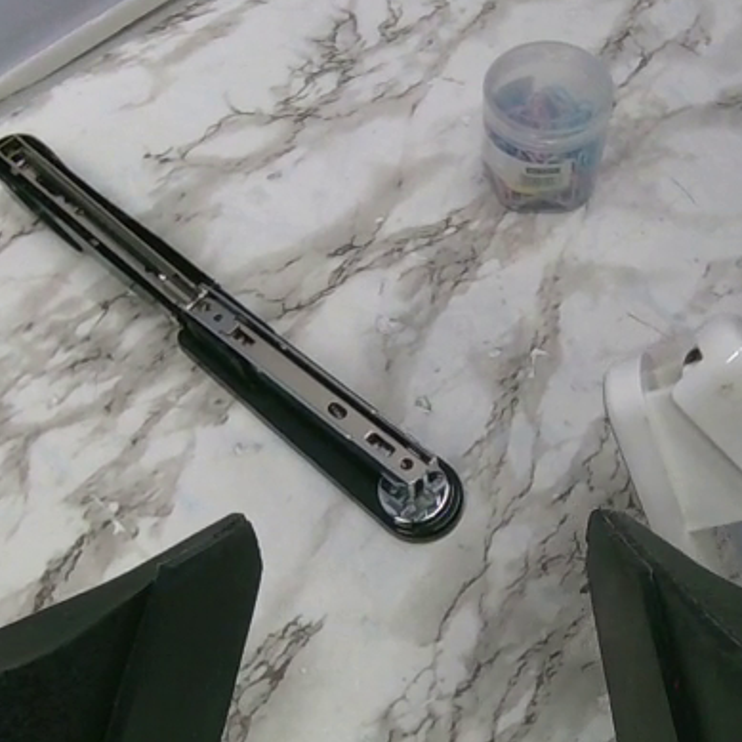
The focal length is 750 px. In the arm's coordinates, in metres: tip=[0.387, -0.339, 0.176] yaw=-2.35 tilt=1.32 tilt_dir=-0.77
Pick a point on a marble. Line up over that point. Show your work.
Marble: at (287, 121)
Spot straight below the gripper: (439, 658)
Offset right in the picture ≈ -0.083 m
Offset up in the picture ≈ 0.278 m
Picture right, in the arm's axes = (cos(yaw), sin(yaw)) = (cos(-2.35), sin(-2.35)) = (-0.703, -0.711)
Picture up, in the arm's axes = (-sin(yaw), cos(yaw)) = (0.711, -0.703)
Move = offset right · picture right + offset up · picture up = -0.083 · (-0.703, -0.711) + 0.278 · (0.711, -0.703) = (0.256, -0.136) m
New position = tip + move = (0.387, -0.339) + (0.256, -0.136) = (0.643, -0.475) m
Distance to move = √(0.256² + (-0.136)²) = 0.290 m
Already lined up (within 0.02 m)? 0.290 ≥ 0.02, so no
